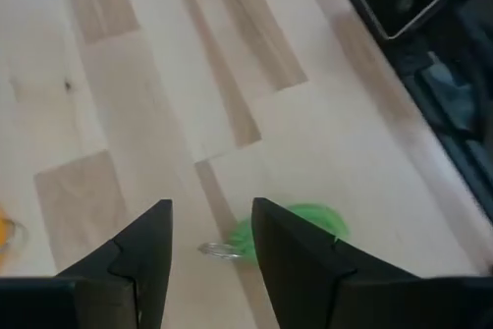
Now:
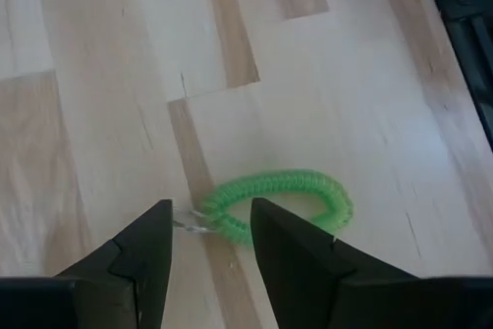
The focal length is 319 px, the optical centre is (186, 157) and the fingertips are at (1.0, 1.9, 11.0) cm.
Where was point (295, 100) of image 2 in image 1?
[292, 151]
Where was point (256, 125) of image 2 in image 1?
[264, 173]
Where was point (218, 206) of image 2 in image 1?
[242, 238]
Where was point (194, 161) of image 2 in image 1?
[220, 205]
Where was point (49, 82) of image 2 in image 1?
[106, 159]
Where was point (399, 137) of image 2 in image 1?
[379, 171]
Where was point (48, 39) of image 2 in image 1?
[102, 128]
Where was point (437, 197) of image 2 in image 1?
[420, 218]
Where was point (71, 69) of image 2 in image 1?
[121, 148]
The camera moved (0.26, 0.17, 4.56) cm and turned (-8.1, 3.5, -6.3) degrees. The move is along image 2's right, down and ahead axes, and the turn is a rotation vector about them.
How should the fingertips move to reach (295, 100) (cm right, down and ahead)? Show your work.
Same point in image 1: (292, 151)
Lens distortion: small
With the camera's turn undone = (292, 151) rotated by (8.1, -3.5, 6.3) degrees = (274, 117)
Shift in x = 274 - 295 = -21 px
Pixels from centre = 274 - 186 = 88 px
Depth = (focal length × move right - pixels from centre × move ahead) / shift = (319 × 0.26 - 88 × 4.56) / (-21) = (82.94 - 401.28) / (-21) = -318.34 / (-21) = 15.2 cm
Right of the camera = (x - centre x) × depth / focal length = (295 - 186) × 15.2 / 319 = 5.2 cm
Down from the camera = (y - centre y) × depth / focal length = (100 - 157) × 15.2 / 319 = -2.7 cm
From the fingertips = (right, down, depth) - fingertips = (5.2, -2.7, 15.2) - (1.0, 1.9, 11.0) = (4.2, -4.6, 4.2) cm
Between the fingers? no
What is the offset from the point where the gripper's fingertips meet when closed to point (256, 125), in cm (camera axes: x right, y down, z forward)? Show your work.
Same point in image 1: (264, 173)
Lens distortion: small
With the camera's turn undone = (264, 173) rotated by (8.1, -3.5, 6.3) degrees = (244, 135)
Shift in x = 244 - 256 = -12 px
Pixels from centre = 244 - 186 = 58 px
Depth = (focal length × move right - pixels from centre × move ahead) / shift = (319 × 0.26 - 58 × 4.56) / (-12) = (82.94 - 264.48) / (-12) = -181.54 / (-12) = 15.1 cm
Right of the camera = (x - centre x) × depth / focal length = (256 - 186) × 15.1 / 319 = 3.3 cm
Down from the camera = (y - centre y) × depth / focal length = (125 - 157) × 15.1 / 319 = -1.5 cm
From the fingertips = (right, down, depth) - fingertips = (3.3, -1.5, 15.1) - (1.0, 1.9, 11.0) = (2.3, -3.4, 4.1) cm
Between the fingers? no
